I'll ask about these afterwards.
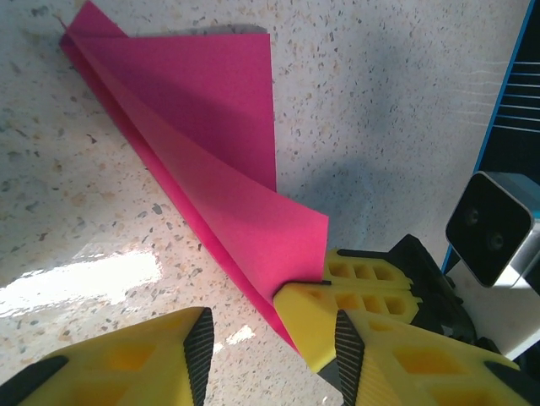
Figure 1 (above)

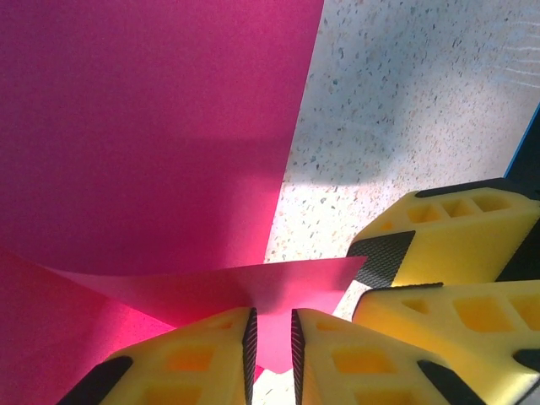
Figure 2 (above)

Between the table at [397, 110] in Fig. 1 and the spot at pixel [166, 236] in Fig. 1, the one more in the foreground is the spot at pixel [166, 236] in Fig. 1.
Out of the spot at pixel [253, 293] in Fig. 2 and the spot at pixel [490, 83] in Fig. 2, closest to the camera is the spot at pixel [253, 293] in Fig. 2.
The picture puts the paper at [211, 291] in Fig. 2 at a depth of 8.1 centimeters.
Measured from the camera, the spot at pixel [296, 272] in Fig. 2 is 8.9 centimeters away.
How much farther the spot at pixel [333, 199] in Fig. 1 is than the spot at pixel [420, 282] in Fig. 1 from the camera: 5.2 centimeters.
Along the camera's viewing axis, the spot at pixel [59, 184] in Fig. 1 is 9.6 centimeters out.
